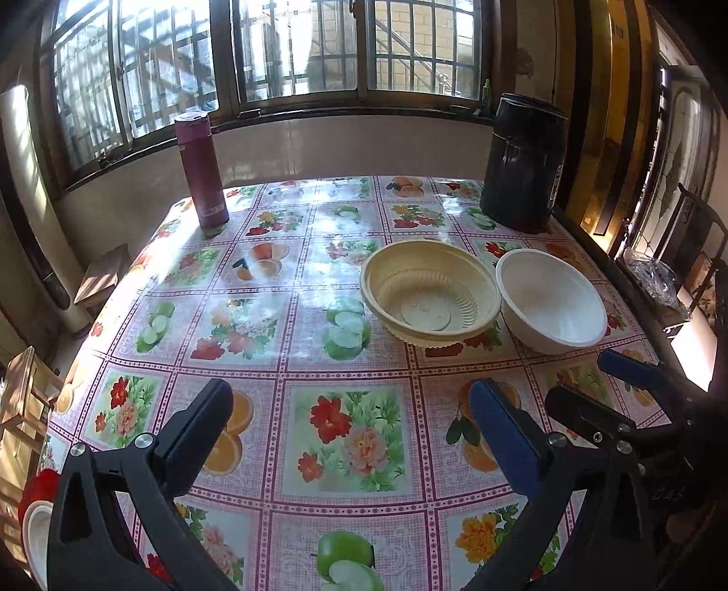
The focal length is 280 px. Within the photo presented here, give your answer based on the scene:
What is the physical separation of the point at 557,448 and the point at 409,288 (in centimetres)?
27.3

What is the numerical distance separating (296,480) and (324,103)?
133.4 centimetres

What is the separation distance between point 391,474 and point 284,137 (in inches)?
48.61

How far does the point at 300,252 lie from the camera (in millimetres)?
398

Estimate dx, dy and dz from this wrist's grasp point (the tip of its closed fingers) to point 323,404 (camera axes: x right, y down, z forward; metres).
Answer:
(-0.022, 0.058, 0.102)

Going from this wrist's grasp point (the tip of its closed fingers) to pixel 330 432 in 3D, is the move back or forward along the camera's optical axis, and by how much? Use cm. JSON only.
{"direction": "forward", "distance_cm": 8.3}

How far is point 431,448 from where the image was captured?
0.20 m

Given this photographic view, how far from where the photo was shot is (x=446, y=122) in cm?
100.6

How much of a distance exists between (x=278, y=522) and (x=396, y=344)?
0.647 ft

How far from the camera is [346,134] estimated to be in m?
1.05

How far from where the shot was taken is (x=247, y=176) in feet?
3.78

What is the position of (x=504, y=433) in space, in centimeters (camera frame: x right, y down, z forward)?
(5.3, 4.7, 7.8)

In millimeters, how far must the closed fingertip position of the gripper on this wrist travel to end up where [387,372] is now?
132

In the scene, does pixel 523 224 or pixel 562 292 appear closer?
pixel 562 292

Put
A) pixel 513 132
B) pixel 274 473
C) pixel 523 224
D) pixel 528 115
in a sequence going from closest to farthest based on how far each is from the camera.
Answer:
pixel 274 473
pixel 528 115
pixel 513 132
pixel 523 224

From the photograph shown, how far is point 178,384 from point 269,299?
14.7 cm

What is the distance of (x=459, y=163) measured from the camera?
113.7cm

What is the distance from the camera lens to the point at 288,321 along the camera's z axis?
0.30 m

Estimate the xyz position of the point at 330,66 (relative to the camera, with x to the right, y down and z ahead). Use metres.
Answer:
(-0.089, -1.073, 0.967)

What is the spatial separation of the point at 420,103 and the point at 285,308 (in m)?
1.24

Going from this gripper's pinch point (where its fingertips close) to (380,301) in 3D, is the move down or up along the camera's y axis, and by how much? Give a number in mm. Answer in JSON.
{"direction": "up", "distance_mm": 32}

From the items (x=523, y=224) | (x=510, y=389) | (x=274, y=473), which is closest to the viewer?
(x=274, y=473)

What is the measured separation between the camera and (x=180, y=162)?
104.8 centimetres

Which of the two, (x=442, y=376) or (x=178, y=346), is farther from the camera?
(x=178, y=346)

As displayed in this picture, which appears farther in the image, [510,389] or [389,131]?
[389,131]

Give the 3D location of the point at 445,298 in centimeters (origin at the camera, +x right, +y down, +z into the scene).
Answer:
(11.1, 0.1, 31.5)

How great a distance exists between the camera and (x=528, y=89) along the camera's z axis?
86.4 cm
